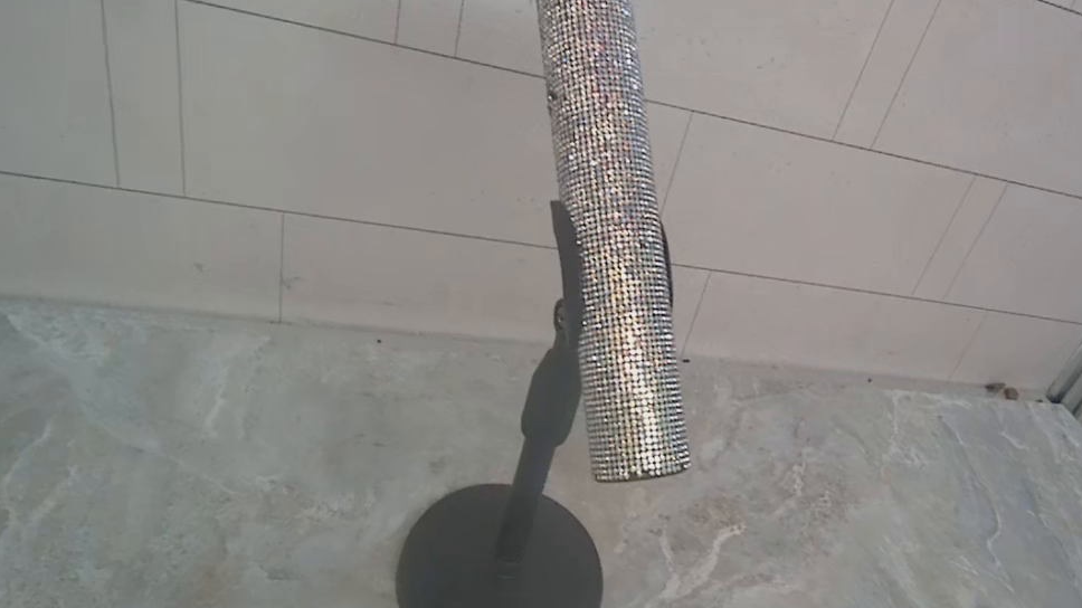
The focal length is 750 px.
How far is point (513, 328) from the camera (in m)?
0.596
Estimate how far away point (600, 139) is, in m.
0.277
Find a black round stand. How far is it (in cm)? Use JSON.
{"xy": [456, 590], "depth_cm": 38.7}
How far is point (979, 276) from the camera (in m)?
0.687
